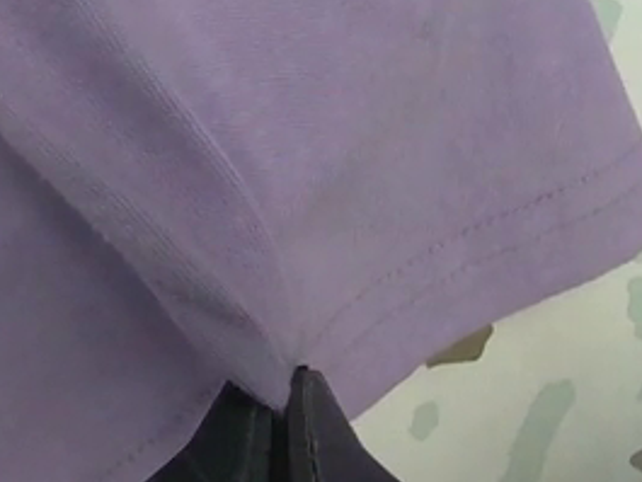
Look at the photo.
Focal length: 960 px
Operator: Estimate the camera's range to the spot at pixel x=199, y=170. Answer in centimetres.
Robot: Depth: 14.7 centimetres.
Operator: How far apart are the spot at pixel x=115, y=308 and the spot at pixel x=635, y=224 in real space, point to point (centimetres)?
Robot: Approximately 10.1 centimetres.
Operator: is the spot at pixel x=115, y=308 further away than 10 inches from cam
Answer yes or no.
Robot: No
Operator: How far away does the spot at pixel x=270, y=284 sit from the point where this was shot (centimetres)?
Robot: Around 15.5 centimetres.
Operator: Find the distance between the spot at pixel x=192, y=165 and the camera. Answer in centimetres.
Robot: The camera is 14.6 centimetres from the spot at pixel x=192, y=165.
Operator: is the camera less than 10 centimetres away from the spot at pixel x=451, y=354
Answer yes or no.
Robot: No
